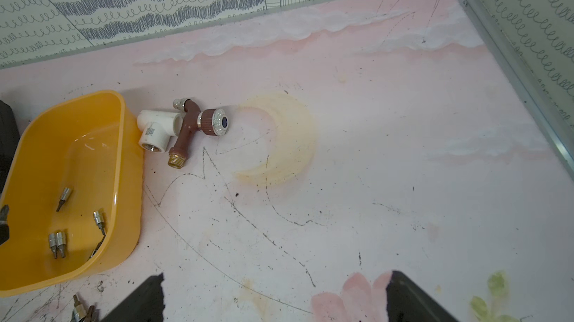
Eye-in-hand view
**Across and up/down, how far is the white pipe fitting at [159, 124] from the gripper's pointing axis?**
17.1 centimetres to the left, then 3.7 centimetres down

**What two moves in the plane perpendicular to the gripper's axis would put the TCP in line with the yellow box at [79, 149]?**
32.7 centimetres to the left, then 8.8 centimetres down

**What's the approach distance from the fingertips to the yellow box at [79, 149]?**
29.2 centimetres

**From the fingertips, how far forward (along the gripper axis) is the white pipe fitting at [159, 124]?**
26.8 centimetres

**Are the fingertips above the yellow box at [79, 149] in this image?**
no

